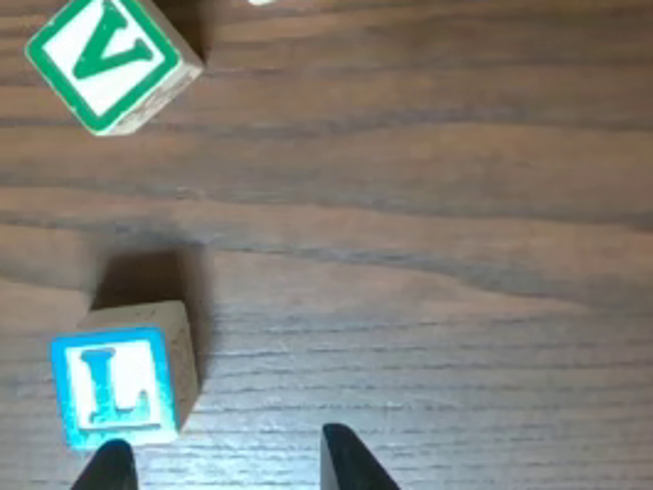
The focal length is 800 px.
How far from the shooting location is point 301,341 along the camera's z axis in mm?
226

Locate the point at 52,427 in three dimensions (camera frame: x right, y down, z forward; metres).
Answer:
(-0.082, 0.055, 0.233)

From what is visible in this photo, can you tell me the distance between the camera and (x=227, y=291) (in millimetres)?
225

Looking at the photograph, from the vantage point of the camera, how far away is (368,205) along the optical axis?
220 mm

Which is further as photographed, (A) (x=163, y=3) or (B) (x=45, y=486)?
(B) (x=45, y=486)

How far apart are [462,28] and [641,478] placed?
12.8 centimetres

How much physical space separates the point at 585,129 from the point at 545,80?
16 mm

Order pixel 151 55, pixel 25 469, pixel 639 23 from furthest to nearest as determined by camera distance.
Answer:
1. pixel 25 469
2. pixel 639 23
3. pixel 151 55

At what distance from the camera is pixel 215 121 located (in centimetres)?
21.8

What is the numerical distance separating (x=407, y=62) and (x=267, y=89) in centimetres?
3.8

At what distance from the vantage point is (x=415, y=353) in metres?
0.226

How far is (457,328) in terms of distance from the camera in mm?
224

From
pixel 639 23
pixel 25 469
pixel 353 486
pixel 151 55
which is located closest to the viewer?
pixel 353 486

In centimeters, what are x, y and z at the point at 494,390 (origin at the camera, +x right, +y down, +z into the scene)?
(4.4, 3.9, 22.6)

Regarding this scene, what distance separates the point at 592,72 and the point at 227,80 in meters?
0.094

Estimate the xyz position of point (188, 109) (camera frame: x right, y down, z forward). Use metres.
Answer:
(-0.038, -0.038, 0.218)

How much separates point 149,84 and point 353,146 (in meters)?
0.059

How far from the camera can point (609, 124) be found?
8.46 inches

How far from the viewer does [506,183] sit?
0.218 m

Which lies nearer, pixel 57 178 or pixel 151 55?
pixel 151 55

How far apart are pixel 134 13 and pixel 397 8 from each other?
70 millimetres

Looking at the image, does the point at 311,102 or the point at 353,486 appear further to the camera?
the point at 311,102

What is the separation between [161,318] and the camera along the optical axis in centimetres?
20.9
